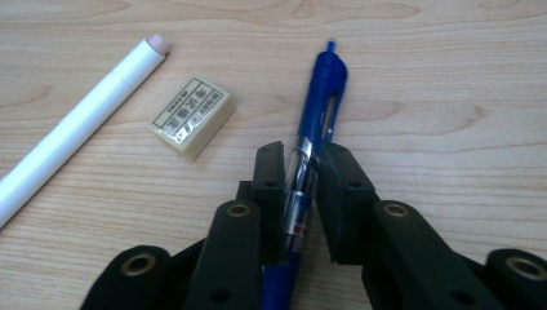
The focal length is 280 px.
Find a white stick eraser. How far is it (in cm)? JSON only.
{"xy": [71, 127], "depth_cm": 12.4}
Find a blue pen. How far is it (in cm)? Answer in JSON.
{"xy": [316, 110], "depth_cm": 9.9}
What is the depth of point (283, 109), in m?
0.13
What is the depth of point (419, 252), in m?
0.06
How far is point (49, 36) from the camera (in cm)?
16.3
